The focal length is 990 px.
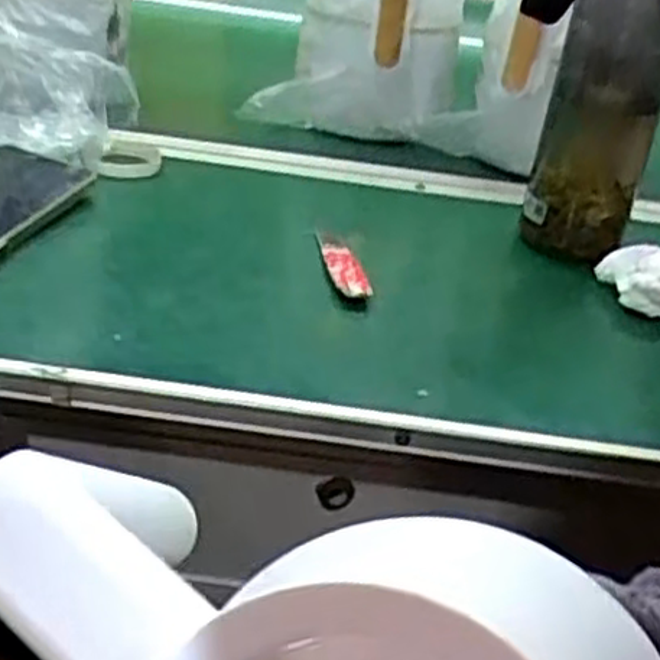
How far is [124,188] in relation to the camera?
29.92 inches

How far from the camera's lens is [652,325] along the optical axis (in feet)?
2.09

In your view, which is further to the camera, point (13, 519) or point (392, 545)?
point (392, 545)

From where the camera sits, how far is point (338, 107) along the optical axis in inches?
37.56

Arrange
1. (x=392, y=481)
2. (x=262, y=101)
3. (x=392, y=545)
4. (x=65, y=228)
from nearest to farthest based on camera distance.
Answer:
1. (x=392, y=545)
2. (x=392, y=481)
3. (x=65, y=228)
4. (x=262, y=101)

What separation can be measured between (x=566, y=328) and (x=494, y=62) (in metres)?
0.28

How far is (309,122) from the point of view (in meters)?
0.97

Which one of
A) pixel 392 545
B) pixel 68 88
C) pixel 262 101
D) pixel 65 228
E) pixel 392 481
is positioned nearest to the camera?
pixel 392 545

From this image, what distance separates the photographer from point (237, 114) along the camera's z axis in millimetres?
962

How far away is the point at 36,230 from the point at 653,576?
17.44 inches

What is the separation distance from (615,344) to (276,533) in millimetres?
242

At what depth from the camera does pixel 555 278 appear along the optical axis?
71.5 centimetres

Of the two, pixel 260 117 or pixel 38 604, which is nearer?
pixel 38 604

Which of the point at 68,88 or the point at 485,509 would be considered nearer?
the point at 485,509

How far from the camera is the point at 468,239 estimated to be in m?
0.83

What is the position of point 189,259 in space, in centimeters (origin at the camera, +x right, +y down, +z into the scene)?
(-9.1, -4.6, 64.7)

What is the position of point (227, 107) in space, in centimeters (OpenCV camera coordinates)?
(-10.0, -21.6, 97.1)

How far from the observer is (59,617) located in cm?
18.7

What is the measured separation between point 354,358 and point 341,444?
29.9cm

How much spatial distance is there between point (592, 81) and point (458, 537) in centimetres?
49.2

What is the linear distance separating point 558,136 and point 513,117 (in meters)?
0.12

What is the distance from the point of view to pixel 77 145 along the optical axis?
732 mm

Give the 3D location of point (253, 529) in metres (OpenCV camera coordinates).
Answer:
(-0.044, 0.115, 0.569)
